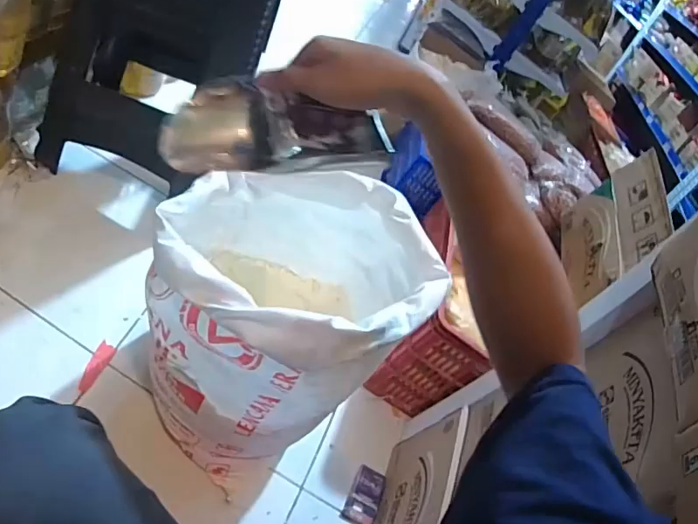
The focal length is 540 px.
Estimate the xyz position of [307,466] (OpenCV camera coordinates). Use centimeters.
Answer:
(-6.0, 35.7, 89.8)

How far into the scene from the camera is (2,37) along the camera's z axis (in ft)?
2.130

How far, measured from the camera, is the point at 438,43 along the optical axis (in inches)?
68.24

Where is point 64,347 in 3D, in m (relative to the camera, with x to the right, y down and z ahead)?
(-0.460, 0.139, 0.779)

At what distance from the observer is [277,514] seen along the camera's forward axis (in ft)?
2.678

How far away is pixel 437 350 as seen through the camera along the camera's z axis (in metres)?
0.966

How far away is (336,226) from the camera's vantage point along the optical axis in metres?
0.822

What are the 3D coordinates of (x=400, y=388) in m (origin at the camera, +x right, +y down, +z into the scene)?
(0.109, 0.245, 1.045)

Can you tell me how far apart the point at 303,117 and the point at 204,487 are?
601 millimetres

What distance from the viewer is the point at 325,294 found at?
0.876m

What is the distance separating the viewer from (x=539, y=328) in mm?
362

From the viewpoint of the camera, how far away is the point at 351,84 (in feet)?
1.189

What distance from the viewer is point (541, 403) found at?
330mm
